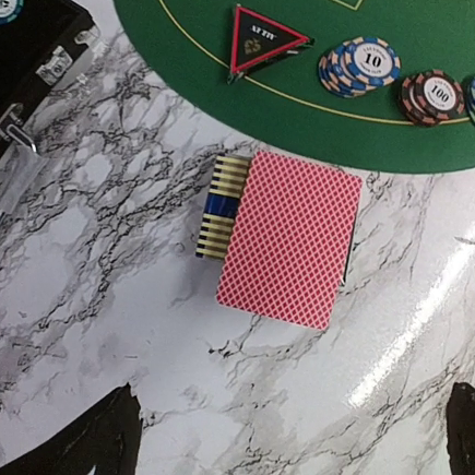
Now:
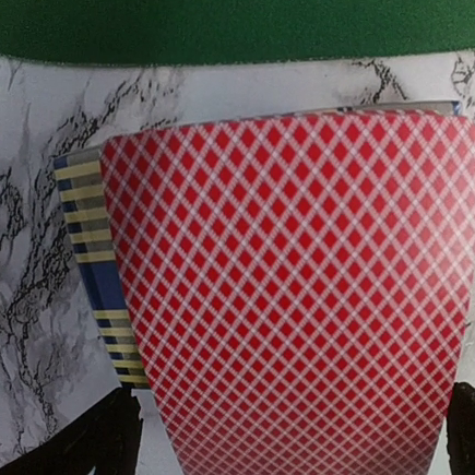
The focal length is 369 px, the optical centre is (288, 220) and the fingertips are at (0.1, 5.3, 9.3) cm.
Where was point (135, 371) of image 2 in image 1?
[209, 247]
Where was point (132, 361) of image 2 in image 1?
[211, 242]
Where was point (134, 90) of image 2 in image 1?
[249, 145]
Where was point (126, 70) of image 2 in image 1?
[248, 136]
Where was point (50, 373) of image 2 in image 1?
[127, 260]
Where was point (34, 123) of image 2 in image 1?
[196, 138]
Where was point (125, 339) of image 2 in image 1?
[214, 230]
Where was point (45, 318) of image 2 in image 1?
[149, 226]
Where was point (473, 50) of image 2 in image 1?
[378, 171]
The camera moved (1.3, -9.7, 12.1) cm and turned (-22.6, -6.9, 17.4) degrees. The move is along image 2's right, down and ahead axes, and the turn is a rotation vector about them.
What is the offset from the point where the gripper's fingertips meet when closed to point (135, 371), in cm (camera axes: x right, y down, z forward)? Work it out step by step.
Match in image 1: (209, 247)
Lens distortion: significant, but it mostly cancels in the depth
Without the rotation = (209, 247) rotated by (22.6, 6.9, -17.4) degrees = (242, 117)
Disparity in y = 117 - 371 = -254 px
Pixels from centre = 117 - 220 = -103 px
Depth = (focal length · move down - pixels from centre · move ahead) / disparity = (369 · (-9.7) - (-103) · 12.1) / (-254) = (-3579.3 - (-1246.3)) / (-254) = -2333 / (-254) = 9.2 cm
Right of the camera ≈ -4.3 cm
Down from the camera ≈ 4.3 cm
Offset = (right, down, depth) - fingertips = (-4.3, 4.3, 9.2) - (0.1, 5.3, 9.3) = (-4.4, -1.0, -0.1) cm
Between the fingers? maybe
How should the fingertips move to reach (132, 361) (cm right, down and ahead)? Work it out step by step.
Match in image 1: (211, 242)
Lens distortion: significant, but it mostly cancels in the depth
Without the rotation = (211, 242) rotated by (22.6, 6.9, -17.4) degrees = (242, 111)
Disparity in y = 111 - 361 = -250 px
Pixels from centre = 111 - 220 = -109 px
Depth = (focal length · move down - pixels from centre · move ahead) / disparity = (369 · (-9.7) - (-109) · 12.1) / (-250) = (-3579.3 - (-1318.9)) / (-250) = -2260.4 / (-250) = 9.0 cm
Right of the camera ≈ -4.3 cm
Down from the camera ≈ 3.9 cm
Offset = (right, down, depth) - fingertips = (-4.3, 3.9, 9.0) - (0.1, 5.3, 9.3) = (-4.4, -1.4, -0.3) cm
Between the fingers? maybe
